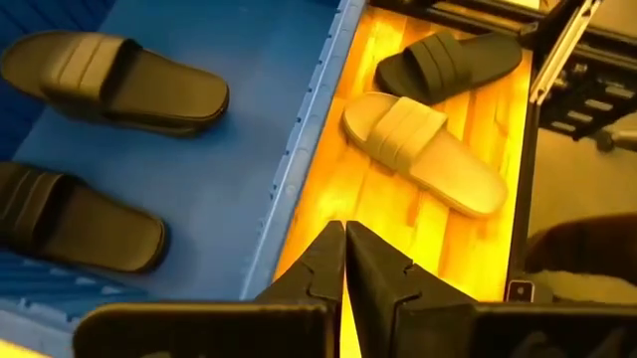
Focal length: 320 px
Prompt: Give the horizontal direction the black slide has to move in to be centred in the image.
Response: Left

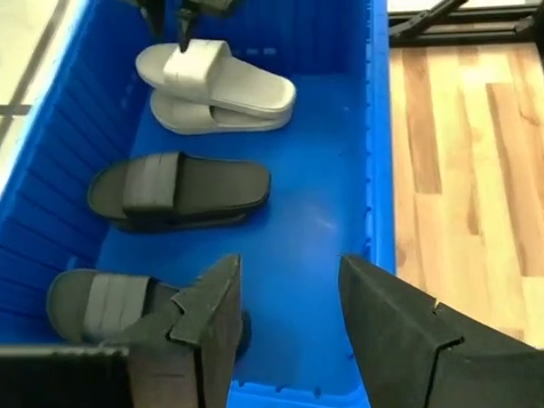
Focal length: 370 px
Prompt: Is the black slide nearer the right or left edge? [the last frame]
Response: Left

